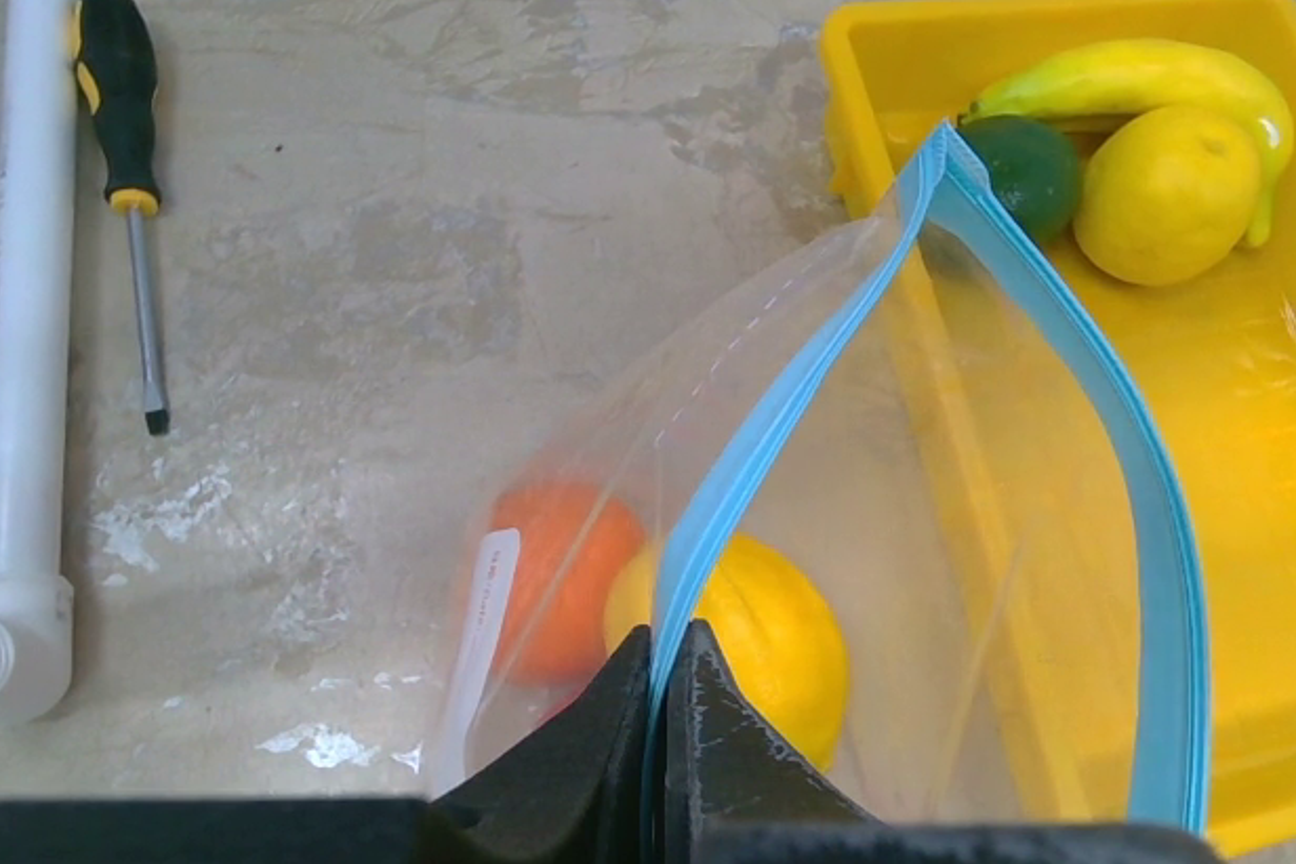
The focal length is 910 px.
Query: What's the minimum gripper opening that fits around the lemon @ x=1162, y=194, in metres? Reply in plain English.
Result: To grasp the lemon @ x=1162, y=194, the gripper must open about 0.071m.
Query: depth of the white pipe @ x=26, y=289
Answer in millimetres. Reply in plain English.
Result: The distance from the camera to the white pipe @ x=26, y=289 is 342mm.
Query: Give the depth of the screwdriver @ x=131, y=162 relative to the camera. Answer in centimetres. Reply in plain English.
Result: Seen from the camera, the screwdriver @ x=131, y=162 lies at a depth of 37.3cm.
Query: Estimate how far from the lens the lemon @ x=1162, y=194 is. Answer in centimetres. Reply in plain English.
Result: Relative to the camera, the lemon @ x=1162, y=194 sits at a depth of 39.2cm.
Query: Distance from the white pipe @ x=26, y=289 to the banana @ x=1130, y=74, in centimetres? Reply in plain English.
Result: The vector from the banana @ x=1130, y=74 to the white pipe @ x=26, y=289 has a length of 47.0cm.
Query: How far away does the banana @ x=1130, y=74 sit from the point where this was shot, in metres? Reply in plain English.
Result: The distance between the lens and the banana @ x=1130, y=74 is 0.406m.
